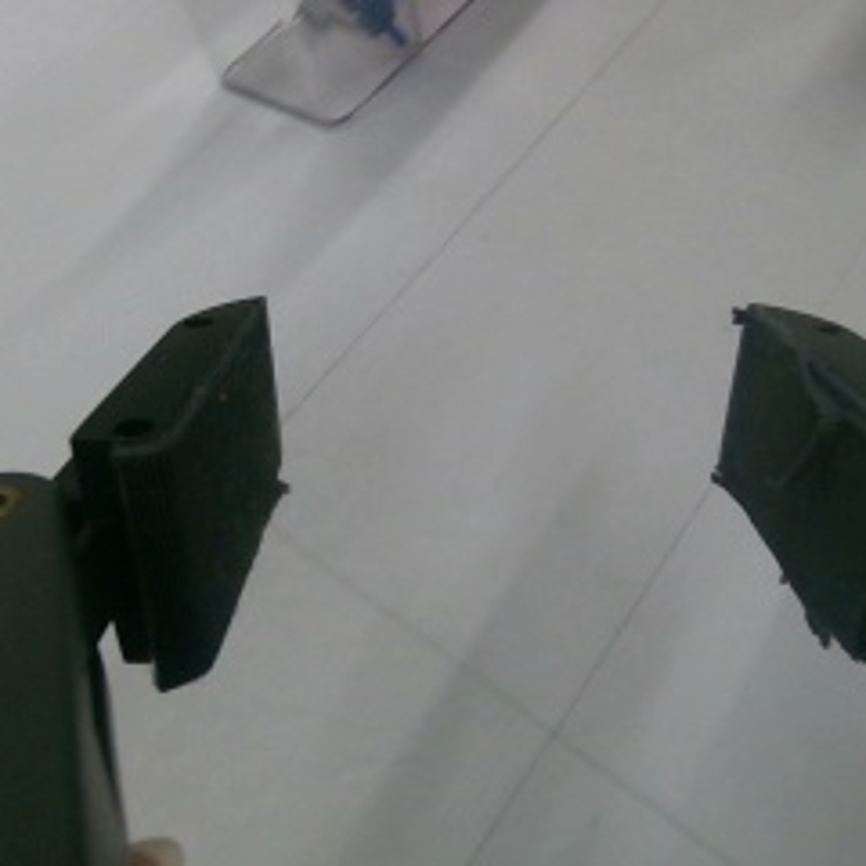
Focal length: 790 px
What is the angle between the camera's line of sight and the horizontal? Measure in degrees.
About 59 deg

